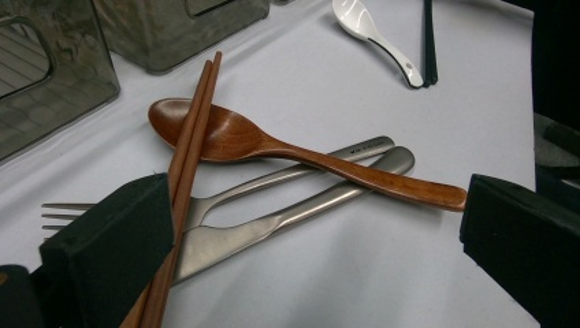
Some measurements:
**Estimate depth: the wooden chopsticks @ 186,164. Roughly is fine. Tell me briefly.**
Somewhere near 15 centimeters.

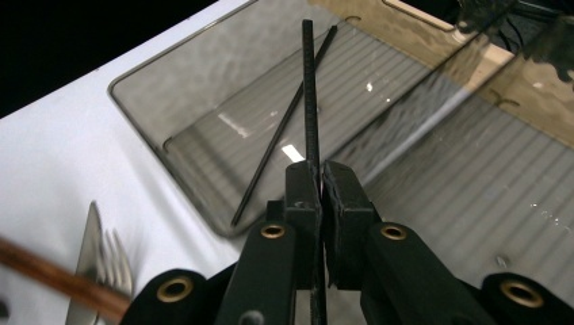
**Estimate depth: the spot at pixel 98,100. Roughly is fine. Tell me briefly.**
Somewhere near 32 centimeters.

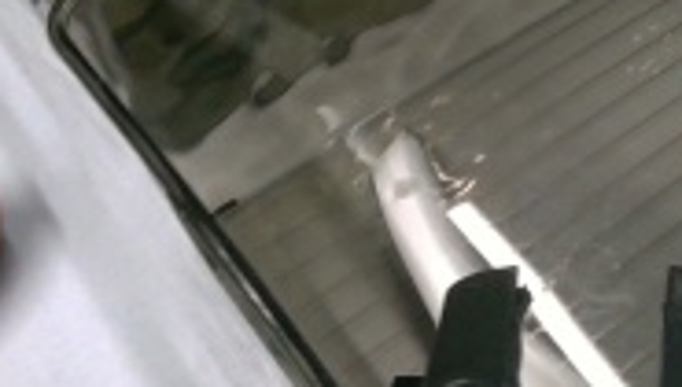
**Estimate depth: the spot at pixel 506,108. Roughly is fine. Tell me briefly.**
Somewhere near 23 centimeters.

